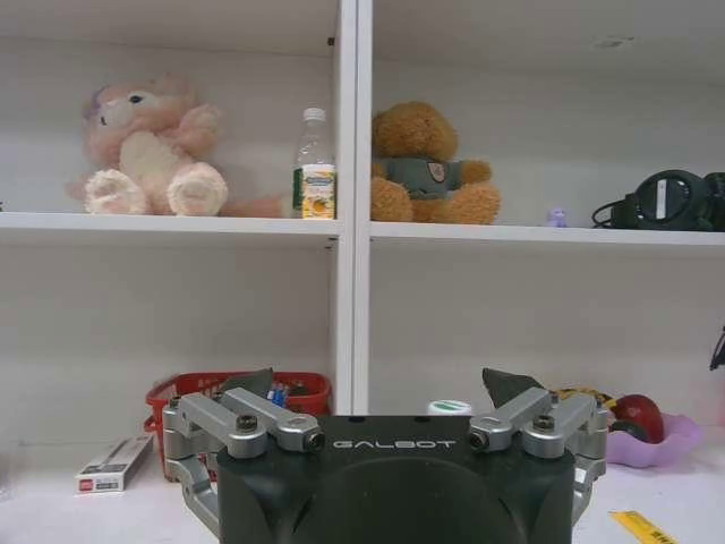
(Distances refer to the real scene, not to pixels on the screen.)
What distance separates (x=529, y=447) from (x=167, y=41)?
83.4 centimetres

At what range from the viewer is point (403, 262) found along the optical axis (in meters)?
0.789

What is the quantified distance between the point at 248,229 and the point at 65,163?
431 millimetres

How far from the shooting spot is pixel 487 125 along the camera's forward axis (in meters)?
0.812

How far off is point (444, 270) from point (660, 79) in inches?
22.20

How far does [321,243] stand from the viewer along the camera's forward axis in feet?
2.151

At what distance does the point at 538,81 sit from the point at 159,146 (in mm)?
678

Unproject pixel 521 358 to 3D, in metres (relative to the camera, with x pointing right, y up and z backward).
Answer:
(0.304, -0.152, -0.813)

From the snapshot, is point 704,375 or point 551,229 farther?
point 704,375

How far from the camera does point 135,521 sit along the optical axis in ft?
1.608

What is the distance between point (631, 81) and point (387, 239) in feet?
2.117

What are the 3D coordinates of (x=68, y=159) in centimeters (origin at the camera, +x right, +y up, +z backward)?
(-47.9, 19.5, -73.2)

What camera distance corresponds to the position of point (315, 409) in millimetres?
605

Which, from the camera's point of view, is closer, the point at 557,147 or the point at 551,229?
the point at 551,229

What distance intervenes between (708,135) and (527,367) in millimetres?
588

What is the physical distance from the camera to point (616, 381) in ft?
2.735

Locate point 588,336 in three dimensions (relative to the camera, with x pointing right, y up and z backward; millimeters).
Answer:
(436, -113, -828)

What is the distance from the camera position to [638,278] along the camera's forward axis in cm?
83.9

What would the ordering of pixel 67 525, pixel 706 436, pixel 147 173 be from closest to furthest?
pixel 67 525 < pixel 147 173 < pixel 706 436

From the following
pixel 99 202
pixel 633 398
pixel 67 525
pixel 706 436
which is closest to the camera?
pixel 67 525

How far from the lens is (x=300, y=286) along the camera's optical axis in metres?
0.772

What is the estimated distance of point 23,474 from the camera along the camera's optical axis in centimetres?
61.0
